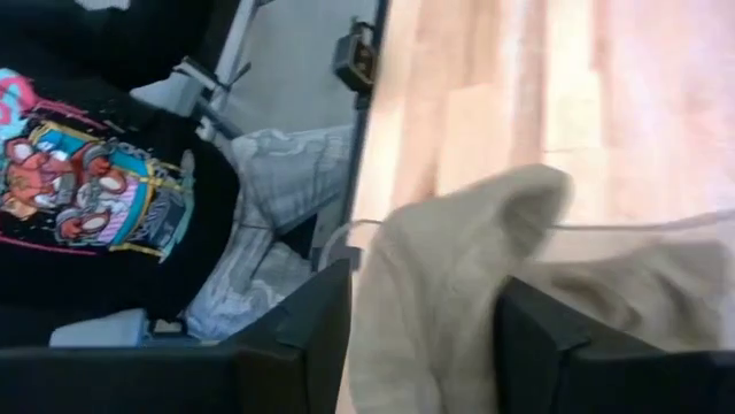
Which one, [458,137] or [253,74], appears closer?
[458,137]

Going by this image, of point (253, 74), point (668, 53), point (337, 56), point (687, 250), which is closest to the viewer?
point (687, 250)

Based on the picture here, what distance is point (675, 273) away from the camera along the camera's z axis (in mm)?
229

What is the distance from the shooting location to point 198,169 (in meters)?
0.700

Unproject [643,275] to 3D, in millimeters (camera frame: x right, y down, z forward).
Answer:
(174, 42, 232)

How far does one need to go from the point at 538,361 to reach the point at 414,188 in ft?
0.982

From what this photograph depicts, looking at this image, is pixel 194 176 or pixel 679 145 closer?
pixel 679 145

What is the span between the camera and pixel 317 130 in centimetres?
88.1

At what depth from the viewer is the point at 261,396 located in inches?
1.69

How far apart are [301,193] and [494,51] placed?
0.578 meters

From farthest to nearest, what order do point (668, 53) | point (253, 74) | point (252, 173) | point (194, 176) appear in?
point (253, 74), point (252, 173), point (194, 176), point (668, 53)

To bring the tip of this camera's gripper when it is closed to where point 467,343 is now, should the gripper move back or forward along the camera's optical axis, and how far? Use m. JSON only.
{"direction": "back", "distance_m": 0.021}

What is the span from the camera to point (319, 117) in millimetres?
1810

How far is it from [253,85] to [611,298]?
7.550 feet

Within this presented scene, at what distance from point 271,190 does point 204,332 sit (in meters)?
0.325

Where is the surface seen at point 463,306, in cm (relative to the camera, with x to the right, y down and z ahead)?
(2.3, 2.4, 9.0)

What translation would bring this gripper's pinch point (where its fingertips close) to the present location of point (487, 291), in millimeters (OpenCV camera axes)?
(17, 1, -24)

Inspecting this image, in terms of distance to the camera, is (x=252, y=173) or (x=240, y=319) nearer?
(x=240, y=319)

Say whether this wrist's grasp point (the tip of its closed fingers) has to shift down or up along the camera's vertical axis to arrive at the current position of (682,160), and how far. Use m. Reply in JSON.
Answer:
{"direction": "up", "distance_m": 0.053}

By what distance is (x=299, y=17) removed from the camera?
219.8 cm

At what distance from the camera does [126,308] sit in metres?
0.669

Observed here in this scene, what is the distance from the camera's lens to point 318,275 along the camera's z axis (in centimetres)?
8.9

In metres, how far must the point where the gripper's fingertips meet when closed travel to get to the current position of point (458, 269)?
0.019

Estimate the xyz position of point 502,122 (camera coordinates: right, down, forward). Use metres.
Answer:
(0.121, -0.079, 0.334)

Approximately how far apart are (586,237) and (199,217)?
25.36 inches

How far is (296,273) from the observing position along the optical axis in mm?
747

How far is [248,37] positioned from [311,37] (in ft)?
2.004
